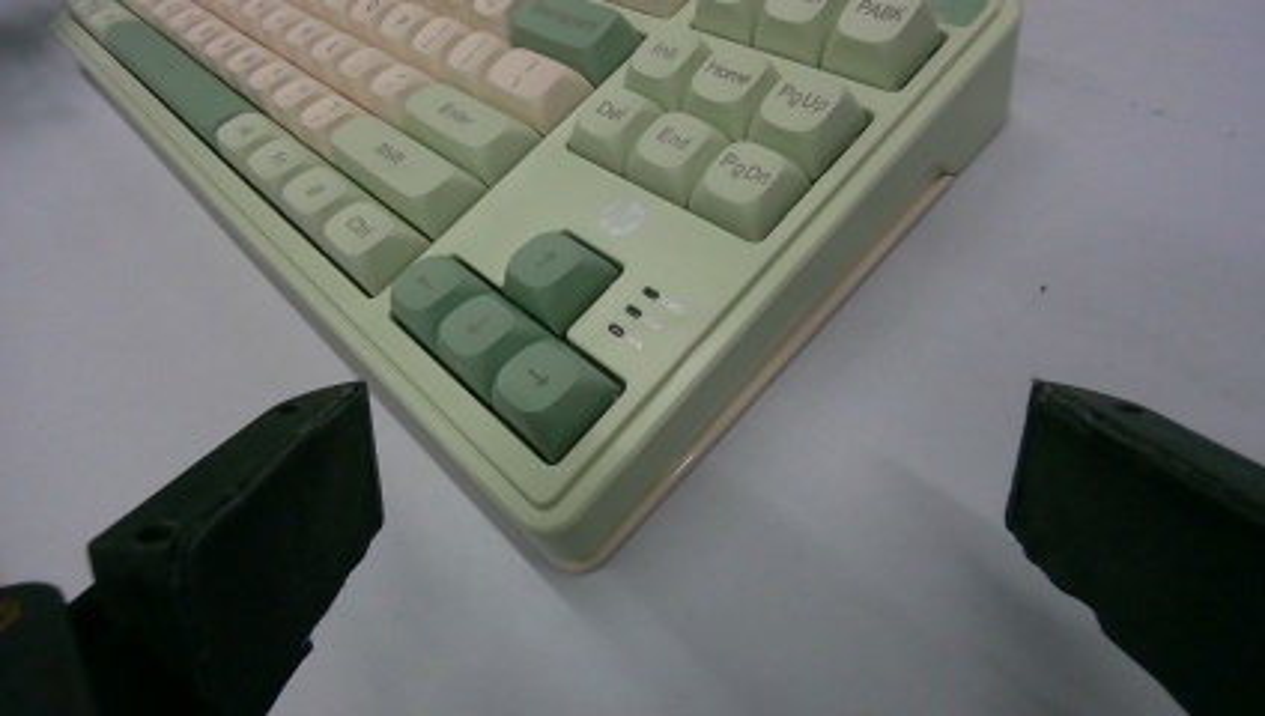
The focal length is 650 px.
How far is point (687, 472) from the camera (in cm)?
12.8
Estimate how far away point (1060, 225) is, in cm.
14.0
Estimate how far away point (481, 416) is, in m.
0.119
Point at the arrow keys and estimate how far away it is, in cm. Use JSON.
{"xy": [511, 335], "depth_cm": 12.1}
